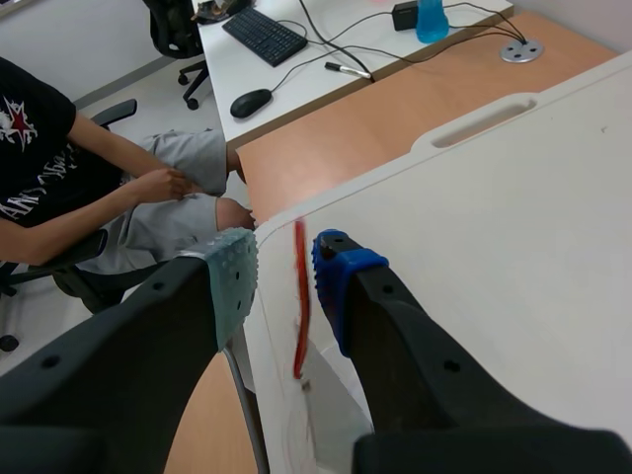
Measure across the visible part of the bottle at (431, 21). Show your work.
True size ≈ 6.4 cm
Opposite edges: (417, 21), (447, 21)
Size in the image = 447 - 417 = 30 px
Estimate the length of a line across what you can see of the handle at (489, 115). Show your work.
True size ≈ 12.9 cm
Opposite edges: (413, 150), (536, 95)
Size in the image = √((536 - 413)² + (150 - 95)²) = 135 px
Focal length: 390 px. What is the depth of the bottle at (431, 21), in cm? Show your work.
Distance = focal length × true size / size in the image = 390 × 6.4 / 30 = 83.2 cm
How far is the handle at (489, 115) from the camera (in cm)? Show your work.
Distance = focal length × true size / size in the image = 390 × 12.9 / 135 = 37.3 cm
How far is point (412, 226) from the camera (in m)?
0.330
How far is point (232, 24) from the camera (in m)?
1.189
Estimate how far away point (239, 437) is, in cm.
48.1
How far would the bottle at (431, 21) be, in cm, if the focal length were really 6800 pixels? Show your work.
Distance = focal length × true size / size in the image = 6800 × 6.4 / 30 = 1450.7 cm
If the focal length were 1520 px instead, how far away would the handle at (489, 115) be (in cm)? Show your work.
Distance = focal length × true size / size in the image = 1520 × 12.9 / 135 = 145.2 cm
